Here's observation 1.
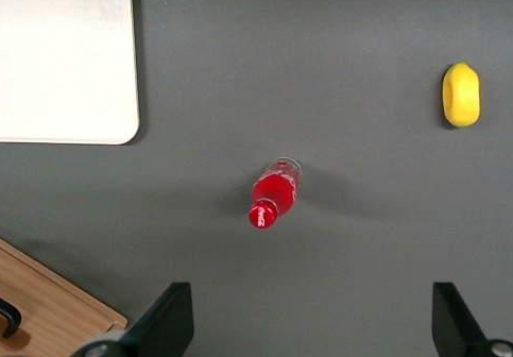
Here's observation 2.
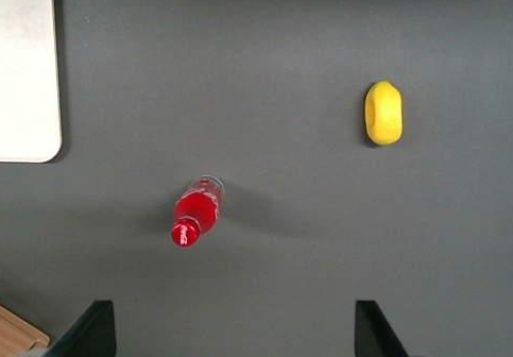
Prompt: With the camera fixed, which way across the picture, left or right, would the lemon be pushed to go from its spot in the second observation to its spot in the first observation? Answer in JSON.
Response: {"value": "right"}

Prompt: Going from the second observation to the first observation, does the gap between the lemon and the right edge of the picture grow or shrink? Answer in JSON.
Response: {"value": "shrink"}

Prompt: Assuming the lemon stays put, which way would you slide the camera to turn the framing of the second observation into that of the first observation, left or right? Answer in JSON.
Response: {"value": "left"}

